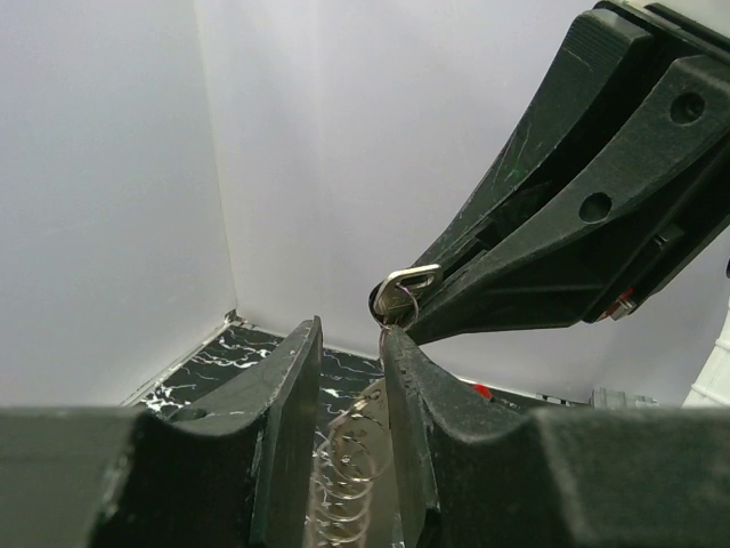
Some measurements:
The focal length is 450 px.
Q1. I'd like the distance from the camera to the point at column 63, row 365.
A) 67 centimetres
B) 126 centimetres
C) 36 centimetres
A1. A

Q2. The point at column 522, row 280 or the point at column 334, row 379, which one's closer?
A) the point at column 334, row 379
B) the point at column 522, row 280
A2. B

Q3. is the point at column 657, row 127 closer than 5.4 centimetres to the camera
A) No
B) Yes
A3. A

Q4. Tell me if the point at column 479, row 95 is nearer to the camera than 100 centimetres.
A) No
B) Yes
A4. B

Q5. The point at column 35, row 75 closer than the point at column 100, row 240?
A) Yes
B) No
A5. A

